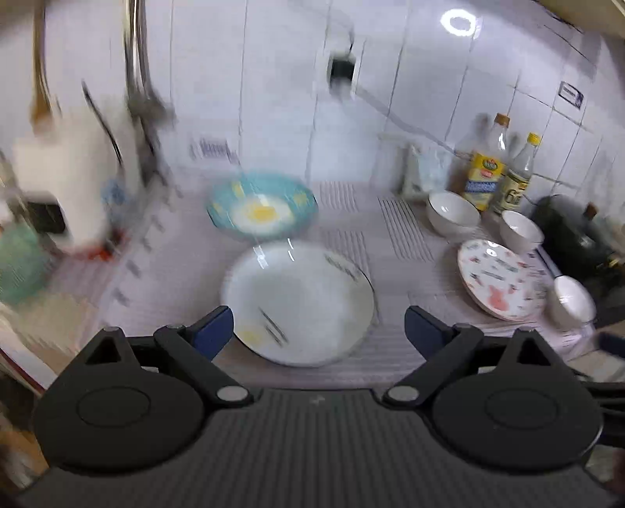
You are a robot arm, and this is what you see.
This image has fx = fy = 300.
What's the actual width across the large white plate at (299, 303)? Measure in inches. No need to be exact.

around 8 in

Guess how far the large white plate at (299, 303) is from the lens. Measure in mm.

around 379 mm

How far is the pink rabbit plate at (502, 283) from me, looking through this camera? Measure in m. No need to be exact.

around 0.47 m

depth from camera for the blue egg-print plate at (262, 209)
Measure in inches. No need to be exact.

around 21 in

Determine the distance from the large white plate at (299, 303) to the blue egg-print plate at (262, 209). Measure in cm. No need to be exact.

around 22 cm

